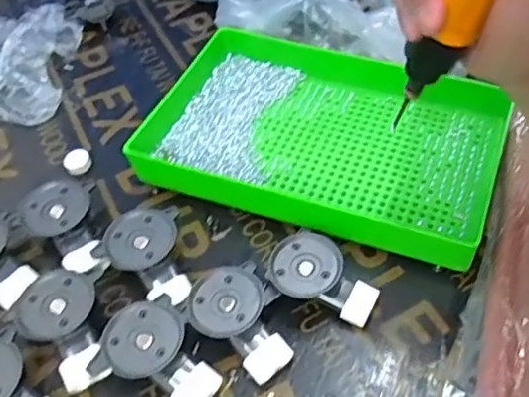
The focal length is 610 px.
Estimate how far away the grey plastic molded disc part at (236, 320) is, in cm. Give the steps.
Edges: (199, 279), (291, 360)
Real size: about 7.2 cm
Size in the image = sqrt((291 - 199)^2 + (360 - 279)^2) = 123 px
Distance = focal length * real size / size in the image = 610 * 7.2 / 123 = 35.7 cm
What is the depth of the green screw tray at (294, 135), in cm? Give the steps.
Edges: (155, 107), (491, 200)
Real size: about 25.6 cm
Size in the image = sqrt((491 - 155)^2 + (200 - 107)^2) = 349 px
Distance = focal length * real size / size in the image = 610 * 25.6 / 349 = 44.7 cm
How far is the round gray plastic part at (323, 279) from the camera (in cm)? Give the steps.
Edges: (273, 250), (378, 299)
Real size: about 7.1 cm
Size in the image = sqrt((378 - 273)^2 + (299 - 250)^2) = 116 px
Distance = focal length * real size / size in the image = 610 * 7.1 / 116 = 37.3 cm
